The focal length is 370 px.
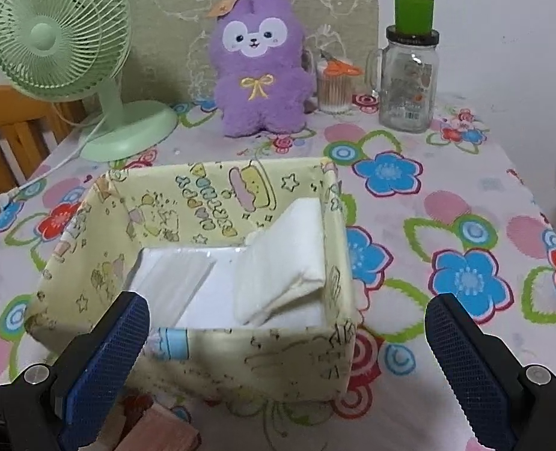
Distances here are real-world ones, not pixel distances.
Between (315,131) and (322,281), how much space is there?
328mm

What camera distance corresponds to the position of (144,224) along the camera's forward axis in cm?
32.1

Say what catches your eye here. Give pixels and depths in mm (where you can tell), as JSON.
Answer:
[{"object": "yellow cartoon-print fabric box", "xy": [253, 363], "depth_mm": 183}, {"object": "cream drawstring pouch", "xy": [285, 263], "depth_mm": 237}, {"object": "clear-wrapped tissue pack", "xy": [175, 280]}]

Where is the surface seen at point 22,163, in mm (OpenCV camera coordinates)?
(-604, -134, 712)

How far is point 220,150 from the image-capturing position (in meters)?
0.490

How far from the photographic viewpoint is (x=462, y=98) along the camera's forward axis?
22.14 inches

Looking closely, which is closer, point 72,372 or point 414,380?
point 72,372

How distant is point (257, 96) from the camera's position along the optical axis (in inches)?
18.60

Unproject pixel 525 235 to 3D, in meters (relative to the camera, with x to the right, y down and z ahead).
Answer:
(0.257, 0.016, 0.324)

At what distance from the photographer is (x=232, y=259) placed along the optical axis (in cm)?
32.7

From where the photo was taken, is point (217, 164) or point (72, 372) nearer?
point (72, 372)

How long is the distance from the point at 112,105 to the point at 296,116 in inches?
11.18

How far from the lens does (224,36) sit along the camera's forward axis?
47.2cm

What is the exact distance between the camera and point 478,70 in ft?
1.762

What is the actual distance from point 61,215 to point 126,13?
0.264 meters

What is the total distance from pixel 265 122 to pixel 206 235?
0.233 meters

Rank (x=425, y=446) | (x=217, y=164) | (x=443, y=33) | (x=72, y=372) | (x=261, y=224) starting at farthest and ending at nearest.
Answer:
(x=443, y=33) → (x=261, y=224) → (x=217, y=164) → (x=425, y=446) → (x=72, y=372)

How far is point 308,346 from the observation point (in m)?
0.173
